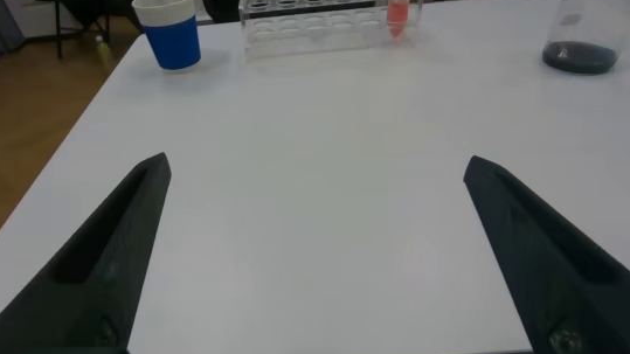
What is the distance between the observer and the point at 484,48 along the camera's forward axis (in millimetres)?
515

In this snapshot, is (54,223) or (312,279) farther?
(54,223)

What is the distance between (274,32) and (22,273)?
0.450 metres

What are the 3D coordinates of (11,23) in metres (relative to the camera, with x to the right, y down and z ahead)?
(-2.174, -1.098, 2.540)

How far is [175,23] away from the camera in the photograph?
46.0cm

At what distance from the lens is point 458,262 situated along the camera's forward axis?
0.265 meters

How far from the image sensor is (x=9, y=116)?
1878 millimetres

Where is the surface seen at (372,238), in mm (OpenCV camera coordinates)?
(42, 46, 283)

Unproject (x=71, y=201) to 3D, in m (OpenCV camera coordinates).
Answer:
(-0.219, 0.022, 0.323)

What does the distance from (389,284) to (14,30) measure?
3.406m

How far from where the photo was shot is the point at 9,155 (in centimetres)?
161.2

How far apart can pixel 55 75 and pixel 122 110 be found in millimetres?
2323

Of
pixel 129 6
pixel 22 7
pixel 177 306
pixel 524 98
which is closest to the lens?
pixel 177 306

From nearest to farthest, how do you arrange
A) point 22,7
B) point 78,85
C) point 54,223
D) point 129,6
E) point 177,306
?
point 177,306 < point 54,223 < point 78,85 < point 129,6 < point 22,7

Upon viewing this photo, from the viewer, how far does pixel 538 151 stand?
35.2 centimetres

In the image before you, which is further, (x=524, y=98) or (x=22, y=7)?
(x=22, y=7)

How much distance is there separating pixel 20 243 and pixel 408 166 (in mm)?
333

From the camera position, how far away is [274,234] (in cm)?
28.8

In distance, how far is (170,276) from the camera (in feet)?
0.861

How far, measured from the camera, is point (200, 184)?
1.097 feet

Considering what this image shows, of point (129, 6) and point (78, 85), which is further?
point (129, 6)

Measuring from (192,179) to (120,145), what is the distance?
0.108 m

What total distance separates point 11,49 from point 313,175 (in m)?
3.243
